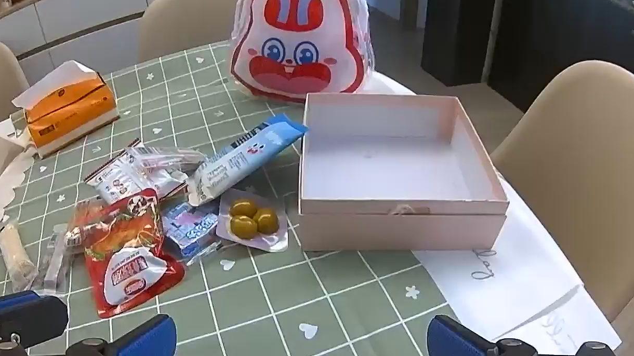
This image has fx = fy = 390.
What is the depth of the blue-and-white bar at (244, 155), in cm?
44.5
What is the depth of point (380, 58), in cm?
248.4
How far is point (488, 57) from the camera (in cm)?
213.6
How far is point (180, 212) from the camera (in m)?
0.41
